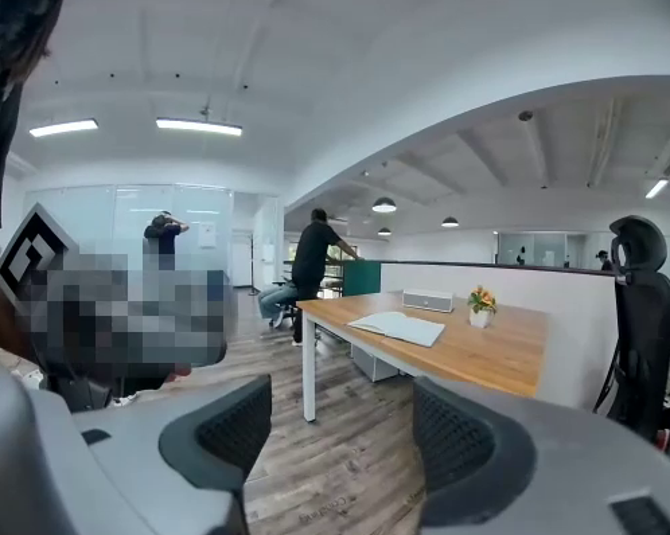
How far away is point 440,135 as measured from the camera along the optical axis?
156.4 centimetres

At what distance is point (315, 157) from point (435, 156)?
2725 mm

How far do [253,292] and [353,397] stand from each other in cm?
438.6

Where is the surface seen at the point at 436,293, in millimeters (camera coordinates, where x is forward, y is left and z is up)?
(962, -514, -129)

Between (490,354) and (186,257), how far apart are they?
4243 millimetres

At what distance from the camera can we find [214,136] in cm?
309.4

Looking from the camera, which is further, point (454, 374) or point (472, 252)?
point (472, 252)

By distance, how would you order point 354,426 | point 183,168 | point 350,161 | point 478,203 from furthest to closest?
point 478,203, point 183,168, point 350,161, point 354,426

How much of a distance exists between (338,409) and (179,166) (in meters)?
4.422

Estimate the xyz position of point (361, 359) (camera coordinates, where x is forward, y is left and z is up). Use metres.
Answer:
(1.722, -0.237, -0.829)

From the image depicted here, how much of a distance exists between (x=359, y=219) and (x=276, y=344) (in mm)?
5084

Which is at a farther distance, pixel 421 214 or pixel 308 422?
pixel 421 214

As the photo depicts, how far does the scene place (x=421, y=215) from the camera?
6.189 metres

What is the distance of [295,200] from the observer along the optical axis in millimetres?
3800

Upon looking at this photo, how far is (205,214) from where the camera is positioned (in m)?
3.415

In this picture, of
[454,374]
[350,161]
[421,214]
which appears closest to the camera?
[454,374]

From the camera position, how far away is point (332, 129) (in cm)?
270.9

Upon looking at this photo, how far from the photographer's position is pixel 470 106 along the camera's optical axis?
1.163m

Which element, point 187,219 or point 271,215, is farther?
point 271,215

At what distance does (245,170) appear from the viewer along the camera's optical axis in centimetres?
361.2

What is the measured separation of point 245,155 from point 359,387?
4.257m

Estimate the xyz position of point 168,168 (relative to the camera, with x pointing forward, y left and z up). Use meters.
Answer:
(2.930, 3.000, 1.832)

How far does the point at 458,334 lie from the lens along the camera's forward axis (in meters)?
0.605
